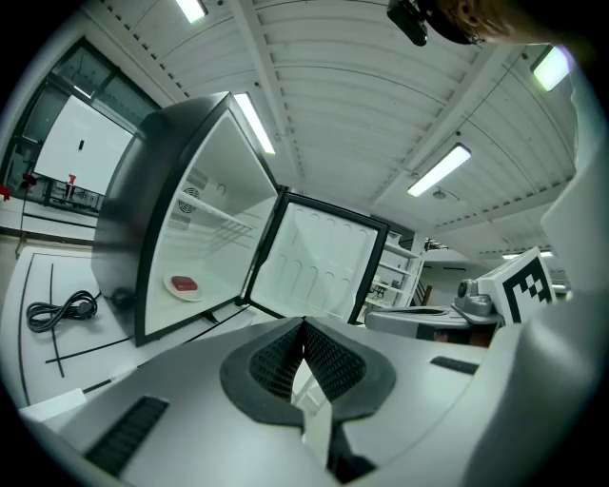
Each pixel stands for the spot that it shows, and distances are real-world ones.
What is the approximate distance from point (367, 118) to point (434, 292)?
564.3 cm

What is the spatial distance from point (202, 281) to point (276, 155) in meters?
3.36

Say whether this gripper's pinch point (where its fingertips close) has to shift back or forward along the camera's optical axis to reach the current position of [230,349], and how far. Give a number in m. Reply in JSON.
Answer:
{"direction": "back", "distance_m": 0.054}

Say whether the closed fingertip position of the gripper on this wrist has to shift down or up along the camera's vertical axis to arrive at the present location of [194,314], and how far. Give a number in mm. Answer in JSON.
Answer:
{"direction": "down", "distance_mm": 115}

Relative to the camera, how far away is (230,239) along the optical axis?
0.54 metres

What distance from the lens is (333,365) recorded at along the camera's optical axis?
6.8 centimetres

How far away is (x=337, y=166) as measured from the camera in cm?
269.1

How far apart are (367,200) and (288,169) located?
2.18m

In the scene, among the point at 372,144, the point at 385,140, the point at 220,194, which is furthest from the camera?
the point at 372,144

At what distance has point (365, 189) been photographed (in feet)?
10.08

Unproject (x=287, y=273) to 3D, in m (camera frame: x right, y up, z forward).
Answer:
(-0.055, -0.098, 0.511)

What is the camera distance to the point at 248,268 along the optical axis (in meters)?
0.53

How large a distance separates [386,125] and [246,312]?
235.5 centimetres

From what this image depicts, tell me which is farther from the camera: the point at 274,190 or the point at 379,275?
the point at 379,275

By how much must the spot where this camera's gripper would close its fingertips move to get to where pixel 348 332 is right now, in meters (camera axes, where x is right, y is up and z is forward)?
(0.019, 0.002, -0.033)

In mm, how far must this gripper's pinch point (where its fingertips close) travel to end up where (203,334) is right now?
372

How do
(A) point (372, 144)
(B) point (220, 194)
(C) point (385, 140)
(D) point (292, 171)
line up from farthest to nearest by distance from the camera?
(D) point (292, 171) > (A) point (372, 144) > (C) point (385, 140) > (B) point (220, 194)

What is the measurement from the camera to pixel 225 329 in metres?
0.36

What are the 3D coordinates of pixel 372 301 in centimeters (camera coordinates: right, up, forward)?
(147.6, -116.9, 279.3)

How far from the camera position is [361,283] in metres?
0.46

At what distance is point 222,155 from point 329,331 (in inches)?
17.36

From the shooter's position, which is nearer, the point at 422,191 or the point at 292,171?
the point at 422,191

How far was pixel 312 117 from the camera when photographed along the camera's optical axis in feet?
5.56

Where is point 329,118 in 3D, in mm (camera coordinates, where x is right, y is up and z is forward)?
(373, 1804, 1618)

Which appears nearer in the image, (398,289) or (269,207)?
(269,207)

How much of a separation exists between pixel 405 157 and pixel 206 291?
8.860 ft

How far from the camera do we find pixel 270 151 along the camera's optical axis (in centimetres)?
237.2
